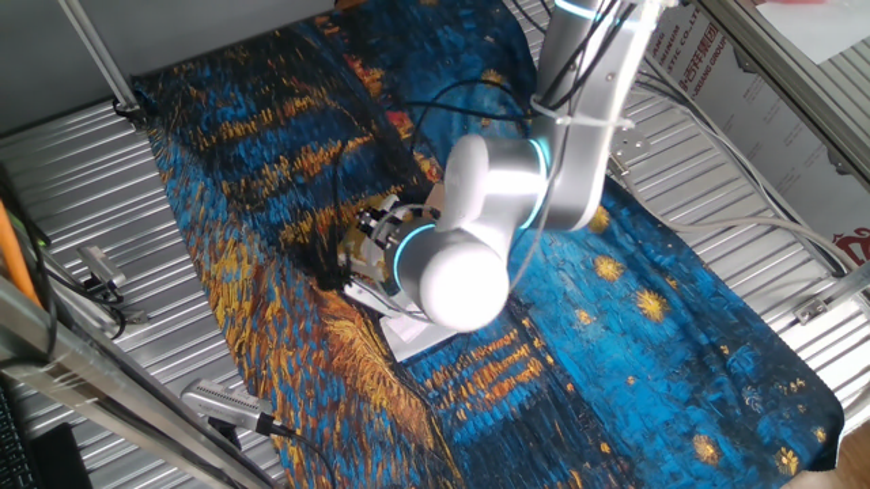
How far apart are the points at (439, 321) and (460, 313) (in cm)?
2.2
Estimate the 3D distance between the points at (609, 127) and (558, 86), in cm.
7.1
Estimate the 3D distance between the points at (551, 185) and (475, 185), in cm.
8.6
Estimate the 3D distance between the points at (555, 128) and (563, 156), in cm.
3.1
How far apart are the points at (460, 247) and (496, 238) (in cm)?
4.1
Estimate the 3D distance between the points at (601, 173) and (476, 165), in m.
0.140
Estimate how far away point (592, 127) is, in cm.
62.9
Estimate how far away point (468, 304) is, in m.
0.595
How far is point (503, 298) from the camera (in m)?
0.605
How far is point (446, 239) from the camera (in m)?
0.643
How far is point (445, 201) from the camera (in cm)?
67.2
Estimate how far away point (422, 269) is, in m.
0.650
